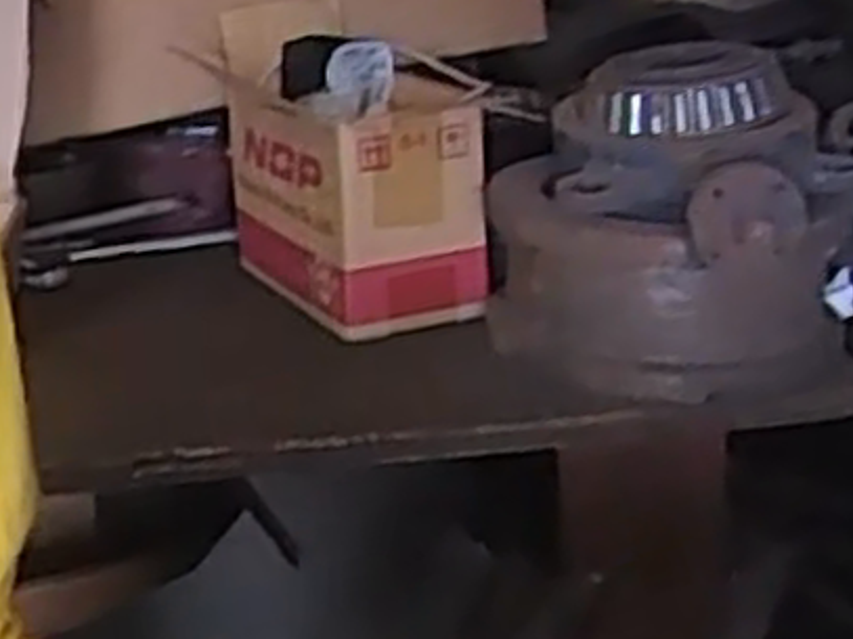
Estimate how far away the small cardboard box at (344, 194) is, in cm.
110.9
